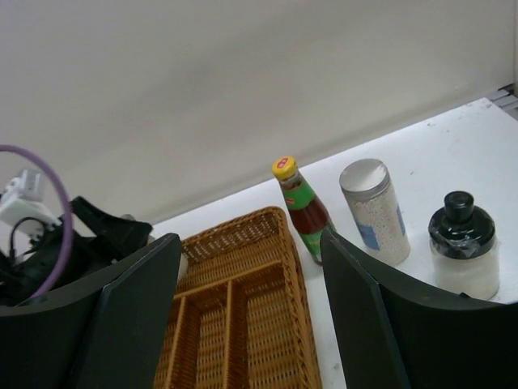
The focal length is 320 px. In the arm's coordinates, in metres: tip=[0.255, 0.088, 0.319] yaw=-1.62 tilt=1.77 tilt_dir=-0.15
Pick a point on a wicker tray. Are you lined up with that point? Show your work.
Wicker tray: at (239, 331)
Where the gripper would land, going straight down: below the image
Error right in the image ~ -0.164 m
Error up in the image ~ 0.132 m
Image right, in the arm's axes = (cos(yaw), sin(yaw)) = (cos(-1.62), sin(-1.62)) = (-0.049, -0.999)
Image up, in the arm's axes = (-sin(yaw), cos(yaw)) = (0.999, -0.049)
Move = error right * image right + error up * image up = -0.164 * (-0.049, -0.999) + 0.132 * (0.999, -0.049) = (0.140, 0.157) m
Target = tip + move = (0.255, 0.088) + (0.140, 0.157) = (0.395, 0.245) m
Distance to move = sqrt(0.140**2 + 0.157**2) = 0.210 m
Lined up (within 0.02 m)? 0.210 >= 0.02, so no
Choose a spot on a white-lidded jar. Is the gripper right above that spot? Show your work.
White-lidded jar: at (366, 184)
Where the gripper would land, going straight down: below the image
Error right in the image ~ 0.065 m
Error up in the image ~ 0.191 m
Image right, in the arm's axes = (cos(yaw), sin(yaw)) = (cos(-1.62), sin(-1.62)) = (-0.049, -0.999)
Image up, in the arm's axes = (-sin(yaw), cos(yaw)) = (0.999, -0.049)
Move = error right * image right + error up * image up = 0.065 * (-0.049, -0.999) + 0.191 * (0.999, -0.049) = (0.188, -0.074) m
Target = tip + move = (0.255, 0.088) + (0.188, -0.074) = (0.443, 0.014) m
Distance to move = sqrt(0.188**2 + (-0.074)**2) = 0.202 m
Lined up (within 0.02 m)? 0.202 >= 0.02, so no
